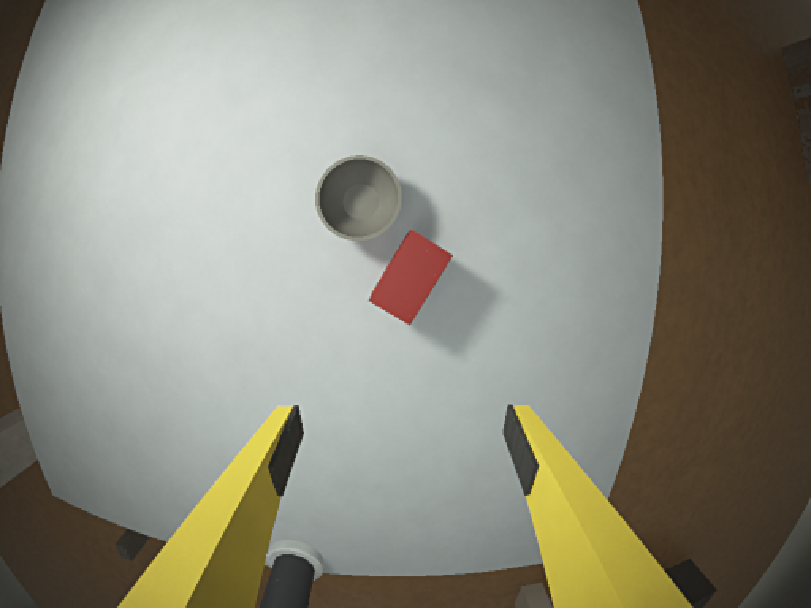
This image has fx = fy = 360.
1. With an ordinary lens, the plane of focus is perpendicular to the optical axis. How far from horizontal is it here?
10 deg
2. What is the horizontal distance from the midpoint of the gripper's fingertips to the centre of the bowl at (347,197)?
12.1 centimeters
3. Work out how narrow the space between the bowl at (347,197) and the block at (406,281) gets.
1.8 centimeters
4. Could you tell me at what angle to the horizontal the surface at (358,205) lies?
0 deg
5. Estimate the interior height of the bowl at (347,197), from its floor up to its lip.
3.4 centimeters
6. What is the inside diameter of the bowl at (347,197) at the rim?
7.7 centimeters
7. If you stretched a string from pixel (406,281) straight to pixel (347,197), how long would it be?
11.6 centimeters
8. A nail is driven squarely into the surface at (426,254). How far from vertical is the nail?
0 deg
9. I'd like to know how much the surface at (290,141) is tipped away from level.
0 deg
